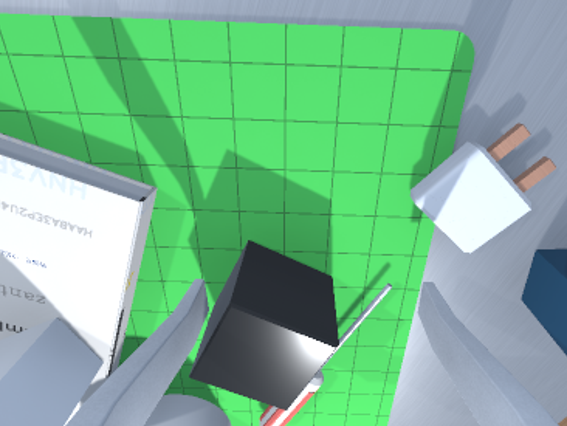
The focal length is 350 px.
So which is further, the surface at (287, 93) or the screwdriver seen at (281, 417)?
The screwdriver seen at (281, 417)
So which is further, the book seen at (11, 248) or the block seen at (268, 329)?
The book
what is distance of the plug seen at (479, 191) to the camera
15.2 centimetres
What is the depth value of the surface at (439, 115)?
15.3 centimetres
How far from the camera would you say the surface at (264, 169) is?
17.0 centimetres
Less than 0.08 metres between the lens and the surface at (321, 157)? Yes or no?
No
